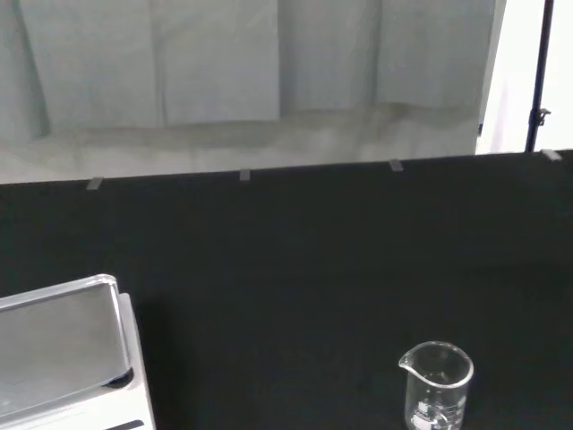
Q: How far from the camera would you say point (508, 38) is? Report lengths in millimetres. Reply in plain English.
A: The depth at point (508, 38) is 1214 mm.
Q: is point (466, 236) more distant from the lens than the scale at (67, 359)
Write 1 for yes and 0 for no.
A: 1
Q: Could you work out the distance between point (415, 151) and the scale at (67, 359)? Report lengths in millimetres. Reply in plain English.
A: In the real scene, point (415, 151) and the scale at (67, 359) are separated by 984 mm, point to point.
